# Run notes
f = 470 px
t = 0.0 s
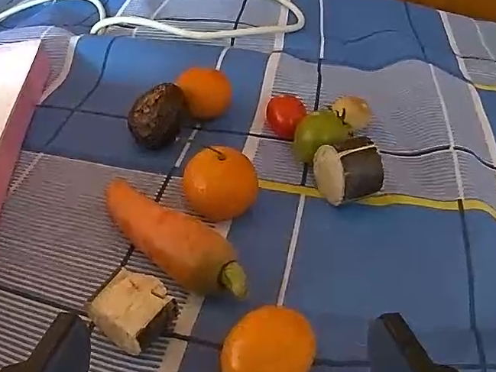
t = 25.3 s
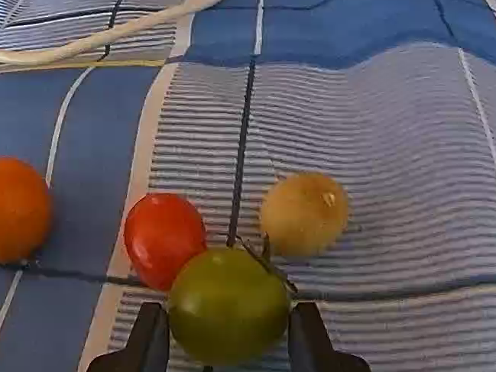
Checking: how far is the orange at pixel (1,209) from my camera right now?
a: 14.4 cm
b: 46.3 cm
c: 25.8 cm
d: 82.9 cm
a

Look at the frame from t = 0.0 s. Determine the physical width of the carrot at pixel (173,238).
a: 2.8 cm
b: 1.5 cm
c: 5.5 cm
a

